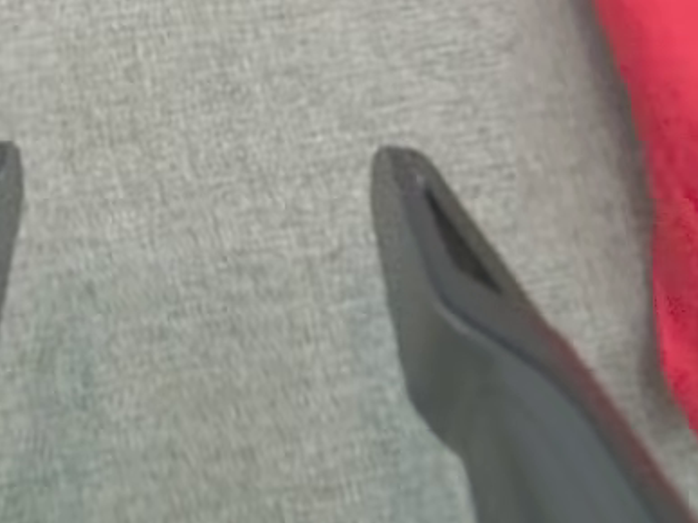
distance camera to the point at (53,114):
140 mm
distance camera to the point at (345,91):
154 mm
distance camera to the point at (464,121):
158 mm
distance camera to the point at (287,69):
152 mm
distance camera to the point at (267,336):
144 mm
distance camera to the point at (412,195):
98 mm
